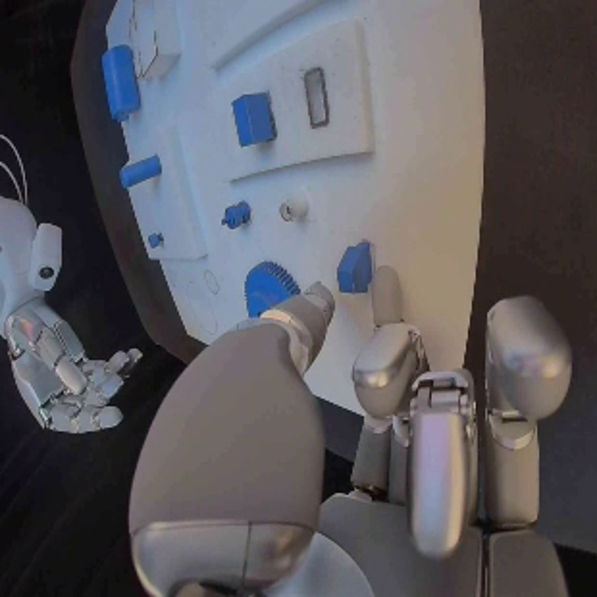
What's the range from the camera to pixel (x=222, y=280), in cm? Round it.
28 cm.

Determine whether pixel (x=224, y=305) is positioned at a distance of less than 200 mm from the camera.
Nope.

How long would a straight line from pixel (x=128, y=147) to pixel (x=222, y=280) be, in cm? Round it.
21 cm.

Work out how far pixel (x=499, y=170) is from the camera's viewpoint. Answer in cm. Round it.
9 cm.

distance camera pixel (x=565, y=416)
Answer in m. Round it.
0.10 m.

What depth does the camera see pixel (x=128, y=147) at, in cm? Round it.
30 cm.

